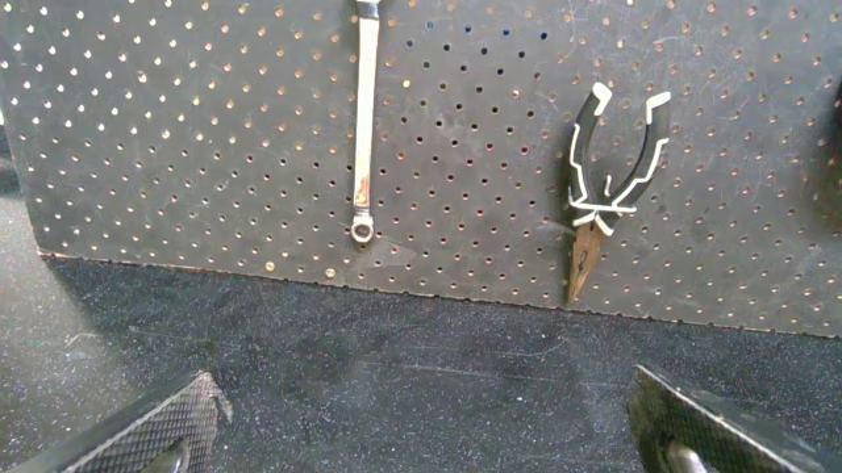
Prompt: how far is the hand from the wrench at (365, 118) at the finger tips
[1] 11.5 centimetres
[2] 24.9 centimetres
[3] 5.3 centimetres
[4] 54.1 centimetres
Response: [2]

